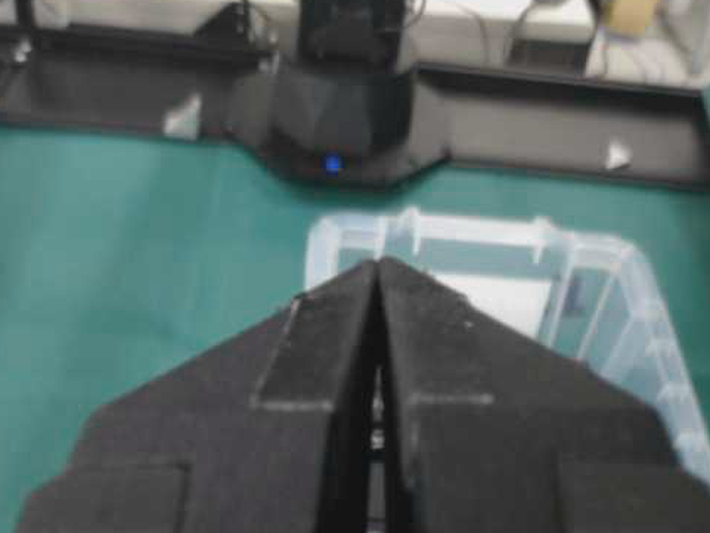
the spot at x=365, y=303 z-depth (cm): 13.3
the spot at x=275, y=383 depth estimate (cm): 9.9
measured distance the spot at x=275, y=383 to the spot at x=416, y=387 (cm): 1.5
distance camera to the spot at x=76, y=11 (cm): 107.9
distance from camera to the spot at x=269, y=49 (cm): 91.0
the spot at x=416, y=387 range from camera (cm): 9.8
